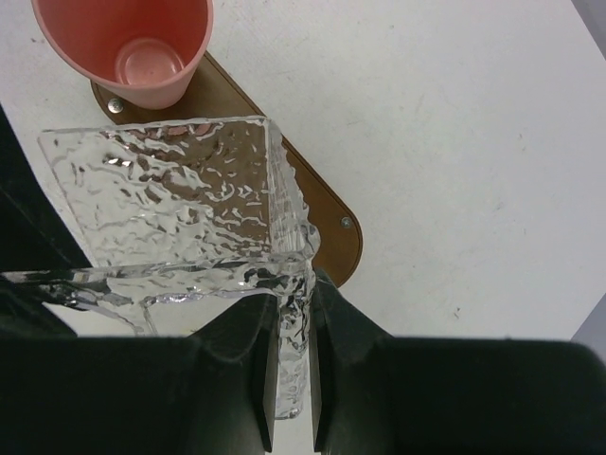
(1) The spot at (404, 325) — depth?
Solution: The z-distance from the camera to the spot at (404, 325) is 17.4 inches.
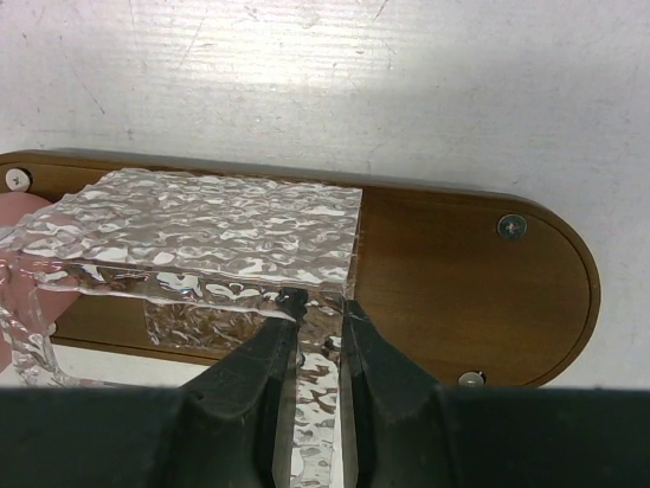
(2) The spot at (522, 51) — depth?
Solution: The z-distance from the camera to the spot at (522, 51) is 7.7 inches.
